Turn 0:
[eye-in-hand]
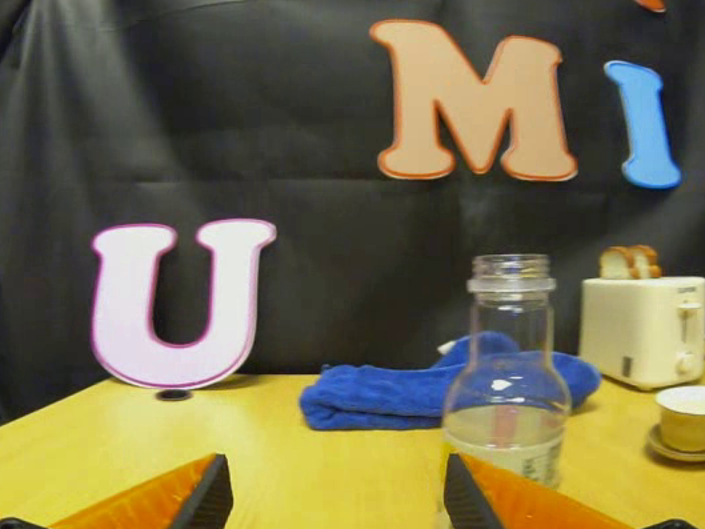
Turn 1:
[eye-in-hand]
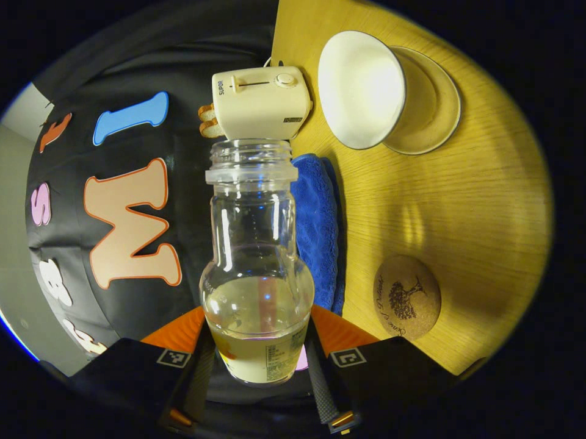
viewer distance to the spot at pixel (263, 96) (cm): 27.5
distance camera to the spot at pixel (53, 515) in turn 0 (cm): 20.1
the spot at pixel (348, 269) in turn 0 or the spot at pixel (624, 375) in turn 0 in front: spot at pixel (624, 375) in turn 0
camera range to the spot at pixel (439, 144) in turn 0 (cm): 69.2
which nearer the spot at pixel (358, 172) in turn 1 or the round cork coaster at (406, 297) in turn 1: round cork coaster at (406, 297) in turn 1
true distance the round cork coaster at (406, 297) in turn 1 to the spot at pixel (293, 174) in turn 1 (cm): 17.5
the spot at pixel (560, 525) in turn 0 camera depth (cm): 8.4
